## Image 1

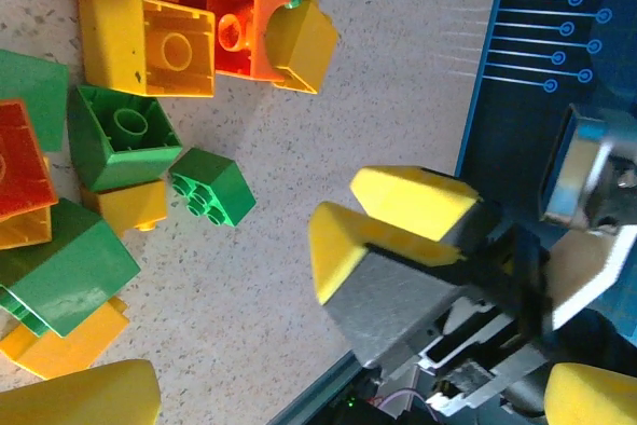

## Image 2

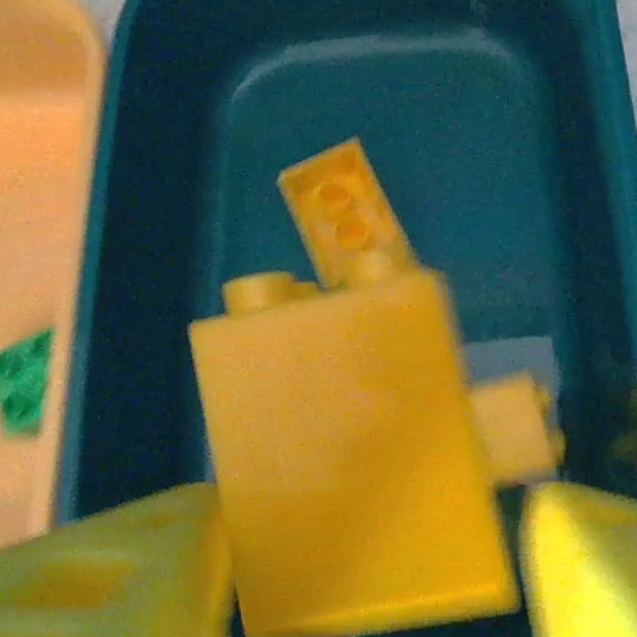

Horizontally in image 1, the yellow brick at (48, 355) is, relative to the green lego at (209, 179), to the left.
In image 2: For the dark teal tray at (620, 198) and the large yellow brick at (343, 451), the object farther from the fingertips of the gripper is the dark teal tray.
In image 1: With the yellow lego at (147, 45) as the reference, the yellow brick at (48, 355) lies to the left in the picture.
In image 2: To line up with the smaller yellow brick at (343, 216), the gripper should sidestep left.
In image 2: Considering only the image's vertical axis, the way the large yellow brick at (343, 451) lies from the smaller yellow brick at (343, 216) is down.
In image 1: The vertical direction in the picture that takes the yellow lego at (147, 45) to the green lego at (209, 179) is down.
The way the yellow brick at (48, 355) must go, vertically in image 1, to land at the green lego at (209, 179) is up.
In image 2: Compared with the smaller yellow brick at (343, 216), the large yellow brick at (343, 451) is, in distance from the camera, closer.
